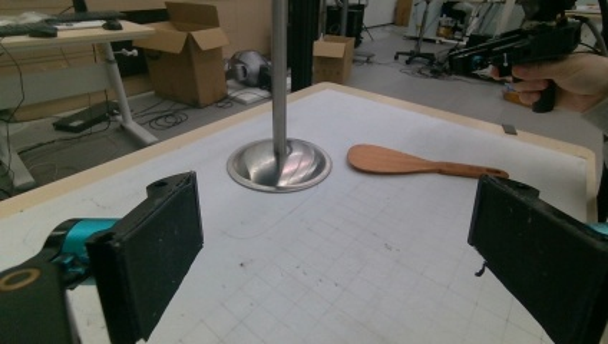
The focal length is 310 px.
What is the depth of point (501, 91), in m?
2.82
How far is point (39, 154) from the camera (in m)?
1.67
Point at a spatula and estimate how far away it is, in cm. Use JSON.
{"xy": [372, 159], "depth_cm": 45.5}
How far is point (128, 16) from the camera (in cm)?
216.3
